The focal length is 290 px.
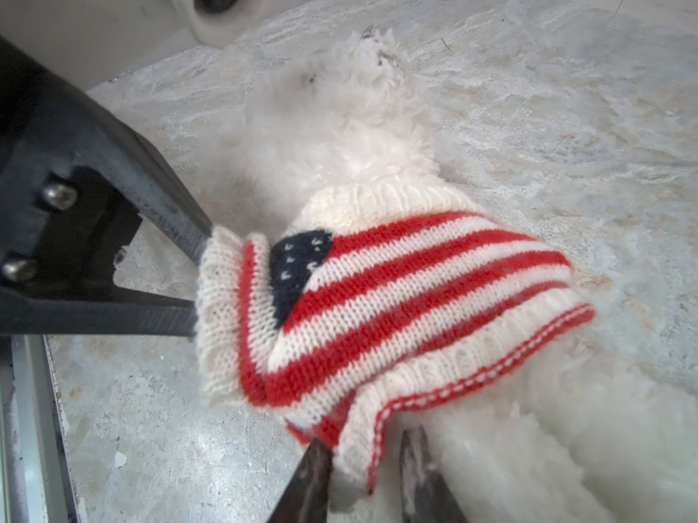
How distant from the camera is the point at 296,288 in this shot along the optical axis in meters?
0.09

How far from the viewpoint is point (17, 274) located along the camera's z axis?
0.262 ft

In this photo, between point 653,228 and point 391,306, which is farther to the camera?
point 653,228

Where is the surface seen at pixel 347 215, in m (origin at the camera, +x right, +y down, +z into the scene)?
(-0.001, -0.015, 0.107)

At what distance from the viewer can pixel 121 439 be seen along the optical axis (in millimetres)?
173

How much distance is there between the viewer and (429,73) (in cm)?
36.0

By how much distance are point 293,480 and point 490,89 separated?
38.6cm

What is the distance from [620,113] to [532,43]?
0.15 m

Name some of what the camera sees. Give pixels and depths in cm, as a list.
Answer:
- red-and-white knit sweater (409, 294): 9.6 cm

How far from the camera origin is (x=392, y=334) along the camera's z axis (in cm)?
8.8

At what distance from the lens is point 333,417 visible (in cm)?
8.1

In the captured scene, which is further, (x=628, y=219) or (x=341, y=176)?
(x=628, y=219)

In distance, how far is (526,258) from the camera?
11.8cm

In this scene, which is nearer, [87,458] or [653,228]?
[87,458]

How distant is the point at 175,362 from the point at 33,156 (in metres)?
0.15

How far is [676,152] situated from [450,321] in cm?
31.6

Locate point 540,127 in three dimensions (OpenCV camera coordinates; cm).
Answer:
(18.7, -12.1, 28.7)

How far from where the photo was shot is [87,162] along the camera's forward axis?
0.08 meters
